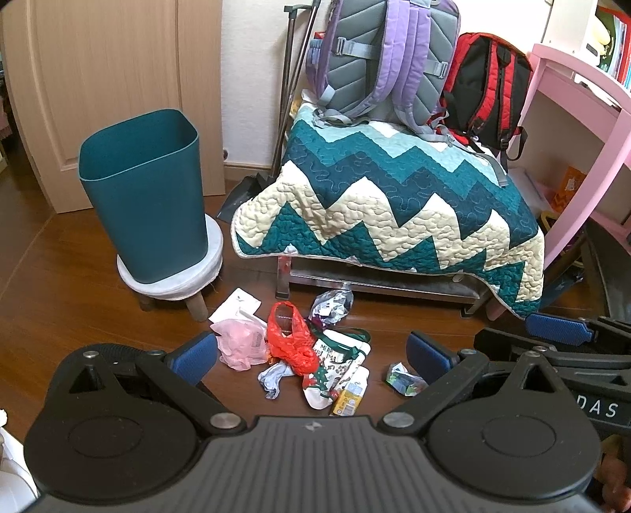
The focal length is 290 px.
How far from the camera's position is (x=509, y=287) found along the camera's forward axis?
0.629m

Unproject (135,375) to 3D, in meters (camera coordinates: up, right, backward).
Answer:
(-0.037, -0.058, -0.078)

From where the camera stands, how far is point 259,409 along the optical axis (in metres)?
0.604

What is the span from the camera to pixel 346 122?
652 mm

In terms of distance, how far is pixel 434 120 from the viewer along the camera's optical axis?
69.5cm

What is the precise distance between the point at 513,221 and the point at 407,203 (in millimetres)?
262

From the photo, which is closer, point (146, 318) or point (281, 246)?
point (281, 246)

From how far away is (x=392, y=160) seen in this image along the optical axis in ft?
1.951

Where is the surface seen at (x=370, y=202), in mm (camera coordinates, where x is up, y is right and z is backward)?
(107, 103, -509)

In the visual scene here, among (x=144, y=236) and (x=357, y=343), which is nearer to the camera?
(x=144, y=236)

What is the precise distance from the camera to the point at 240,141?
961mm

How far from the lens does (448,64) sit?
1.809ft

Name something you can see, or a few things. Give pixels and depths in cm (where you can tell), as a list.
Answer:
- teal bin (144, 193): 40.2 cm
- dustpan (245, 193)
- white paper (234, 306): 76.2 cm
- low white stool (175, 279): 58.7 cm
- red plastic bag (290, 339): 66.8 cm
- red-black backpack (487, 82): 61.1 cm

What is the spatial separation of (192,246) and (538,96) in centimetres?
114.9

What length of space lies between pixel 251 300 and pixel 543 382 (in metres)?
0.756

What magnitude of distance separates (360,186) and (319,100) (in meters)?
0.300

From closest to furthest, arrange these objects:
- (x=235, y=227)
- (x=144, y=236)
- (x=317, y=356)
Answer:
1. (x=144, y=236)
2. (x=235, y=227)
3. (x=317, y=356)

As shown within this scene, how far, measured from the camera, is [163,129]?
0.522 meters
